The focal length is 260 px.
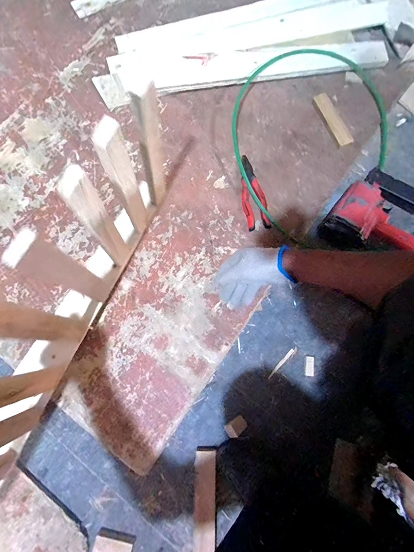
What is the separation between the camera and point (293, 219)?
0.612 m

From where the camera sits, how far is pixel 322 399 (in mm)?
542

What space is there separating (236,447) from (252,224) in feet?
1.553

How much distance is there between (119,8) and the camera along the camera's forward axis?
0.777 m

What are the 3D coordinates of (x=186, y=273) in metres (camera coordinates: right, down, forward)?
(-0.047, -0.005, 0.592)

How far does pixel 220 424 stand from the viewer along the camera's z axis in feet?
1.777

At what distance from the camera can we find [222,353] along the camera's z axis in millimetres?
555

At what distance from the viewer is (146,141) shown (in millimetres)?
435

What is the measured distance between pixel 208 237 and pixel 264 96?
1.374ft

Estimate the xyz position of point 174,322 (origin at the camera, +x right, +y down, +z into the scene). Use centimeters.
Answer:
(-7.0, 10.2, 56.8)

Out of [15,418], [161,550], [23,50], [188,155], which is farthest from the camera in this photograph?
[23,50]

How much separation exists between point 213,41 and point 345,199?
1.855 ft

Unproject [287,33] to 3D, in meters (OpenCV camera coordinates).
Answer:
(0.222, -0.668, 0.718)

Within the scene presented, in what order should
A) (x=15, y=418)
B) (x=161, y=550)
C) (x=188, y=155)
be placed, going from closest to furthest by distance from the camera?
(x=15, y=418) < (x=161, y=550) < (x=188, y=155)

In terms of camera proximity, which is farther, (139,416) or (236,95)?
(236,95)

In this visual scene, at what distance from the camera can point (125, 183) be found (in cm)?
41.9

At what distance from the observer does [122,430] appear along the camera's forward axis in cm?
52.2

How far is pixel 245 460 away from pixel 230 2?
120.9cm

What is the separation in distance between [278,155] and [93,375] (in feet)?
2.186

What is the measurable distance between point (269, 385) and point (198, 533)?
292 millimetres

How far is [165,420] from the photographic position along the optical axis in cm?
52.7

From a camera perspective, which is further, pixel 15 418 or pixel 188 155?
pixel 188 155

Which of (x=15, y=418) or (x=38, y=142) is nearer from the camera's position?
(x=15, y=418)
